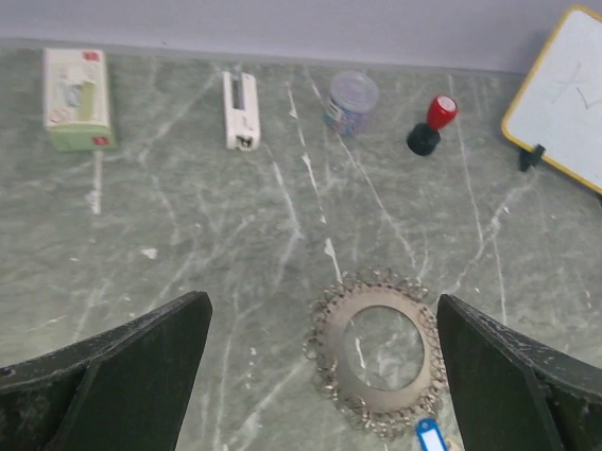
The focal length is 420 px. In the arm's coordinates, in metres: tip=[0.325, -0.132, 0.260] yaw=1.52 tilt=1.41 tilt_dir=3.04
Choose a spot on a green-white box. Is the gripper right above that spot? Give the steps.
Green-white box: at (79, 124)
Spot straight below the gripper: (261, 414)
Gap right in the picture: about -0.205 m
Gap up in the picture: about 0.243 m
Picture right, in the arm's axes = (cos(yaw), sin(yaw)) = (cos(1.52), sin(1.52)) = (0.051, 0.999)
Picture up, in the arm's axes = (-sin(yaw), cos(yaw)) = (-0.999, 0.051)
Move = gap right * picture right + gap up * picture up = -0.205 * (0.051, 0.999) + 0.243 * (-0.999, 0.051) = (-0.253, -0.192) m
New position = tip + move = (0.325, -0.132) + (-0.253, -0.192) = (0.072, -0.324) m
Distance to move = sqrt((-0.253)^2 + (-0.192)^2) = 0.318 m
Lined up (within 0.02 m)? 0.318 >= 0.02, so no
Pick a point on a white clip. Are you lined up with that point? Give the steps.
White clip: at (241, 110)
Spot straight below the gripper: (261, 414)
Gap right in the picture: about -0.060 m
Gap up in the picture: about 0.314 m
Picture right, in the arm's axes = (cos(yaw), sin(yaw)) = (cos(1.52), sin(1.52)) = (0.051, 0.999)
Picture up, in the arm's axes = (-sin(yaw), cos(yaw)) = (-0.999, 0.051)
Move = gap right * picture right + gap up * picture up = -0.060 * (0.051, 0.999) + 0.314 * (-0.999, 0.051) = (-0.317, -0.044) m
New position = tip + move = (0.325, -0.132) + (-0.317, -0.044) = (0.008, -0.176) m
Distance to move = sqrt((-0.317)^2 + (-0.044)^2) = 0.320 m
Lined up (within 0.02 m)? 0.320 >= 0.02, so no
